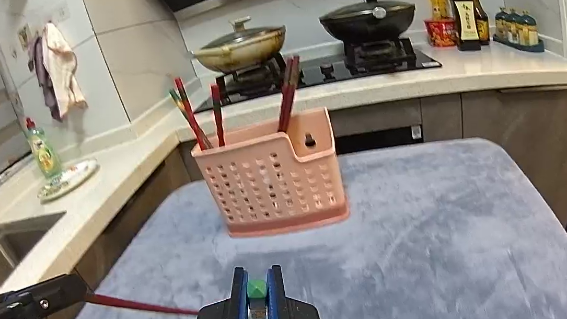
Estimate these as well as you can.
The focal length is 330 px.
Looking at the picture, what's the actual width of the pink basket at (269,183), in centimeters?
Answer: 17.8cm
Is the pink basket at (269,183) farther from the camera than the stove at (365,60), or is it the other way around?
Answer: the stove
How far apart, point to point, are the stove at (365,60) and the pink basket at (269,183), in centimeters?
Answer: 72.6cm
